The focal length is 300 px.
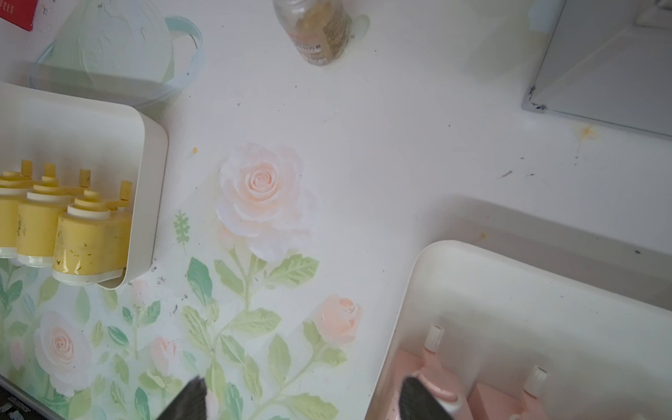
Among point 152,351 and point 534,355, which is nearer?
point 534,355

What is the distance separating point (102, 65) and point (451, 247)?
0.438 metres

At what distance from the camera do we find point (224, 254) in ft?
1.037

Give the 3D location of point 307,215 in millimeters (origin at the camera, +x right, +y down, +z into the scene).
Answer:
(-30, 5, 297)

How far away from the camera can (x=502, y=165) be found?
265 millimetres

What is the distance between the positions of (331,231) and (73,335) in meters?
0.390

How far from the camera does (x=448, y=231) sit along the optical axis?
274 millimetres

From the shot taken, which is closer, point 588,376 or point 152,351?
point 588,376

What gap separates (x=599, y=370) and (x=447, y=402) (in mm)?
140

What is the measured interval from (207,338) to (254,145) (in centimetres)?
21.1

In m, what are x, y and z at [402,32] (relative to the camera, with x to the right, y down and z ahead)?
(0.057, -0.146, 0.276)

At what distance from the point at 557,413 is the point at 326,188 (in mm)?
259

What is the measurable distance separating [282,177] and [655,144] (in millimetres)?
293

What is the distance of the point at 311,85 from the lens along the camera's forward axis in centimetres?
29.3

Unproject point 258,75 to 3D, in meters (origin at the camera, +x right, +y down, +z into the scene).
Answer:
(-0.081, -0.129, 0.303)

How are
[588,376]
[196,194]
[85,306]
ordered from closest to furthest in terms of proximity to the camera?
[588,376] → [196,194] → [85,306]

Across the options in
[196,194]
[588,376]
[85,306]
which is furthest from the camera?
[85,306]

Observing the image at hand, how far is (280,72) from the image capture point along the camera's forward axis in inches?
11.73

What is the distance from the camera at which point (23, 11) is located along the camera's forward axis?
13.64 inches

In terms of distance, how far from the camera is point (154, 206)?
0.320 m

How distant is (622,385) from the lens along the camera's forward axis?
25.2 cm

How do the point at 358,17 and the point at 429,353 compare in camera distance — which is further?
the point at 358,17

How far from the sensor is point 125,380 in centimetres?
34.9
